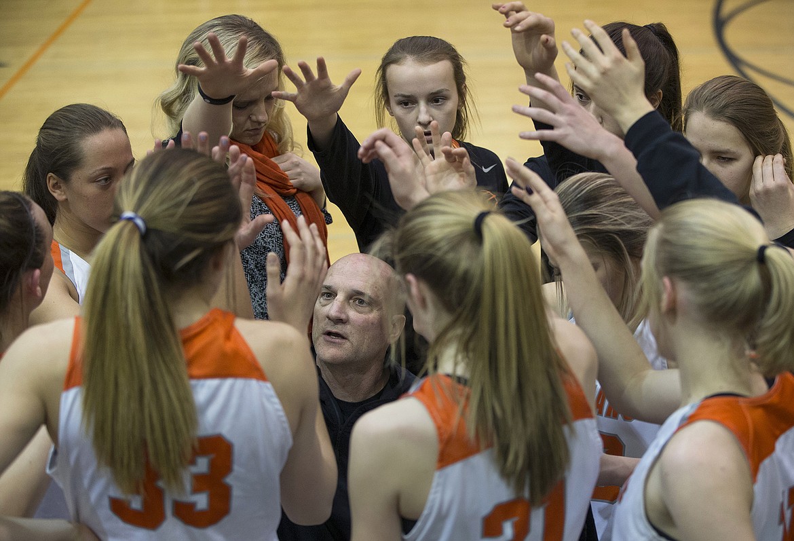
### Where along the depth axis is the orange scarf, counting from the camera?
3.1 m

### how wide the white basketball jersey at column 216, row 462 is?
0.4 m

